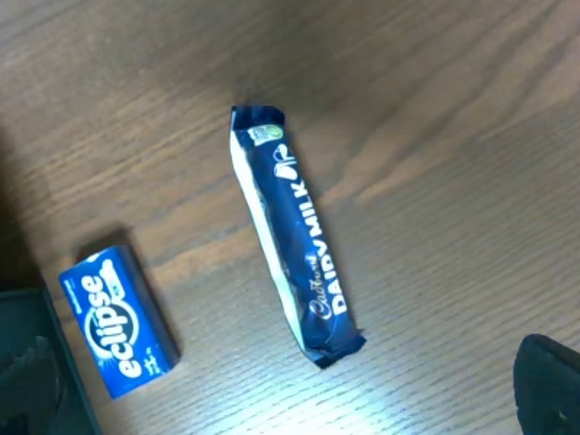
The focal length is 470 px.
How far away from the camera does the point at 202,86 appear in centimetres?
28.6

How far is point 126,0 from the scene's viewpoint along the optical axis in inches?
11.54

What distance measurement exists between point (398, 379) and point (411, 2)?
21.9cm

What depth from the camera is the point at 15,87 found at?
0.297 meters

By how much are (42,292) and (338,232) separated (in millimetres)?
186

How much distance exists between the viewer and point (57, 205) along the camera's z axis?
291 mm

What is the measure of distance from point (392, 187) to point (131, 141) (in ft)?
0.529

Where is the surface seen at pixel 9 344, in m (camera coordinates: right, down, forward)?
(-0.147, 0.066, 0.243)

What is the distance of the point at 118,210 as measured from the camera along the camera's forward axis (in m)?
0.287

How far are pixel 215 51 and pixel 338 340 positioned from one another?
18.5 cm

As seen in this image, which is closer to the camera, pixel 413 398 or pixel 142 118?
pixel 413 398

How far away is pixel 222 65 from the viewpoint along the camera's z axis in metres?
0.285

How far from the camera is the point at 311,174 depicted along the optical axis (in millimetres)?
277

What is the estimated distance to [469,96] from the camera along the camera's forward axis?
0.271 m

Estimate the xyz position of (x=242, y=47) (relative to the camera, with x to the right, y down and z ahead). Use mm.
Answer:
(-29, -105, 285)

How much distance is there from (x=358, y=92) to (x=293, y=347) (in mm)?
154

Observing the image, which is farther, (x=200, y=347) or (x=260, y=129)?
(x=200, y=347)

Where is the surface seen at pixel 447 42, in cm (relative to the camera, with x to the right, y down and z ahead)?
(9.2, -10.2, 27.3)

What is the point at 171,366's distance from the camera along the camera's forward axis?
0.263 metres

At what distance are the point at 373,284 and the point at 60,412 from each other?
0.190 metres
